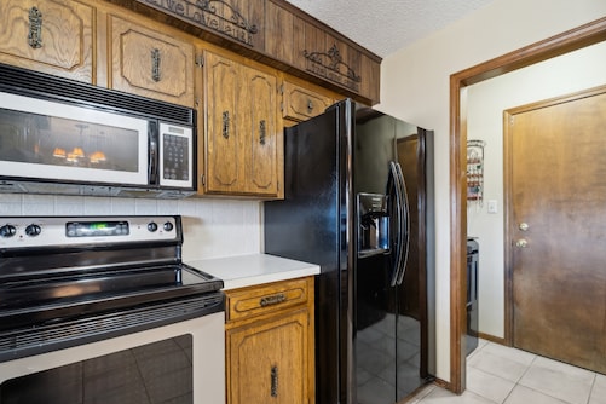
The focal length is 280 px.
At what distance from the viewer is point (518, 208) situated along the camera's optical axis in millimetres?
2521

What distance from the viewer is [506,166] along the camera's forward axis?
261 centimetres

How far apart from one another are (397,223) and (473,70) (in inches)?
44.3

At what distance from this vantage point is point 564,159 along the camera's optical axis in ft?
7.60

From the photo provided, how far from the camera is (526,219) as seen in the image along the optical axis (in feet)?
8.10

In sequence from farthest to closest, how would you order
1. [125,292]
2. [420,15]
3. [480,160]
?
[480,160]
[420,15]
[125,292]

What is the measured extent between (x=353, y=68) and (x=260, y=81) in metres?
0.88

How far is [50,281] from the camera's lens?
1.12m

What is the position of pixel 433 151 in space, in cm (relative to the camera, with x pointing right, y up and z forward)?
(92, 34, 202)

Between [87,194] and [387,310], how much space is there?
172cm

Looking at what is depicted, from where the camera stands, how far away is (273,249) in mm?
1917

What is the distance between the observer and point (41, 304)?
831mm

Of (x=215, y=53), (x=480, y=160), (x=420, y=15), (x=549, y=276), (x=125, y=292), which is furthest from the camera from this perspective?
(x=480, y=160)

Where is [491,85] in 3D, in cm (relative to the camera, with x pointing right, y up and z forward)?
(178, 109, 275)

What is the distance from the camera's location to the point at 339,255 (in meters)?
1.43

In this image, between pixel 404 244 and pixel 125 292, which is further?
pixel 404 244

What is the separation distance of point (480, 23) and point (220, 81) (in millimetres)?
1676

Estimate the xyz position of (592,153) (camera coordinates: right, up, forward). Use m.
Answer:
(2.20, 0.36, 2.19)

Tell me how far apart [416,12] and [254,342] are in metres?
2.21

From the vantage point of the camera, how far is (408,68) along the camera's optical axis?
2268 mm

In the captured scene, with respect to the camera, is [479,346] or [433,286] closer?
[433,286]

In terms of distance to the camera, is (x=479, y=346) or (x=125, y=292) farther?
(x=479, y=346)

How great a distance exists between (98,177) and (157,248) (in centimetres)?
46
